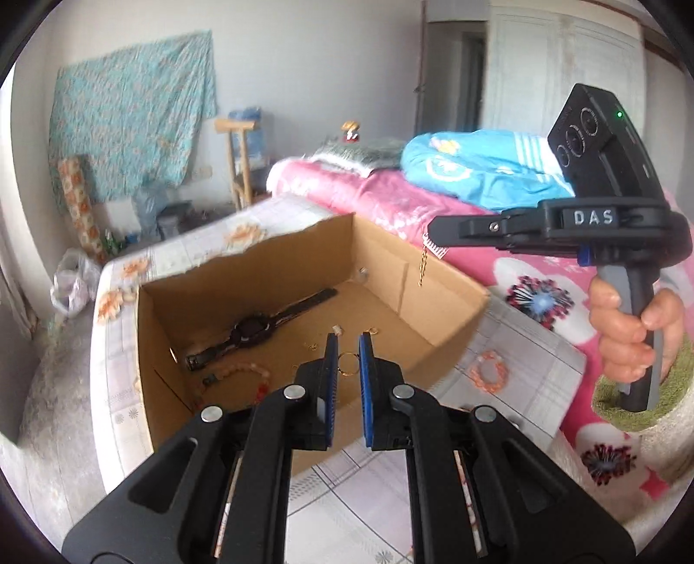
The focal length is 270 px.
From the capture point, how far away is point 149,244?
143.2cm

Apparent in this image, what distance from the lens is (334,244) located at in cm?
36.9

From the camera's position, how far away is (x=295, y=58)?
5.227ft

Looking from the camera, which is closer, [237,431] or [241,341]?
[237,431]

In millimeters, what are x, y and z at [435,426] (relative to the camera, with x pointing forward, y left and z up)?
(63, -24, -42)

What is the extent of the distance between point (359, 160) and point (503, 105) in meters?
2.23

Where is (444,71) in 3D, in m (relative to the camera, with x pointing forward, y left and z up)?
(2.457, -1.202, 2.568)

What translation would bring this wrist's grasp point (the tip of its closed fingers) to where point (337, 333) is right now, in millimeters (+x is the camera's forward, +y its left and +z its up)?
(201, 15, -38)

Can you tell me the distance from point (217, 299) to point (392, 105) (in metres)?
2.85

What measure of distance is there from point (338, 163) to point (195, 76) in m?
1.52

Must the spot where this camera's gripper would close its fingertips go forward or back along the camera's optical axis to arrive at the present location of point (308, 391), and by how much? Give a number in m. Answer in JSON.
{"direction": "back", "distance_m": 0.050}

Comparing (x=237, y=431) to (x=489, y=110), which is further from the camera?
(x=489, y=110)

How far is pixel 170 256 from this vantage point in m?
0.49

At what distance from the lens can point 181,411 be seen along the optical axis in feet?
0.63

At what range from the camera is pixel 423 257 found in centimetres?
28.1

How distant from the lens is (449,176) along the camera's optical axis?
25.55 inches

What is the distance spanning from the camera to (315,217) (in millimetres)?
586

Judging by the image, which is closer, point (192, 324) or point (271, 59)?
point (192, 324)

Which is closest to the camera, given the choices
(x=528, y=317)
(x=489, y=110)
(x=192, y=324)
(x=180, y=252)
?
(x=192, y=324)

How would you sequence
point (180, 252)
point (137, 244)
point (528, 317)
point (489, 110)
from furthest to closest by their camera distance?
point (489, 110) → point (137, 244) → point (180, 252) → point (528, 317)

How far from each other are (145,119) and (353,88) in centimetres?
180.8

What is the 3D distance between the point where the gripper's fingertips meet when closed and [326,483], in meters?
0.16

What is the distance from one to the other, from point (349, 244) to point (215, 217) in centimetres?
172.3

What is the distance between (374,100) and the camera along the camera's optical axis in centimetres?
224.4

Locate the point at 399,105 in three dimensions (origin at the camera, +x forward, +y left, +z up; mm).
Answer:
(2432, -544, 1857)

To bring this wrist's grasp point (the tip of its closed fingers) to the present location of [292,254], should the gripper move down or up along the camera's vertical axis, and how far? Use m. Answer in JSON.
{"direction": "up", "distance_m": 0.063}

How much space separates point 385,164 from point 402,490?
35.21 inches
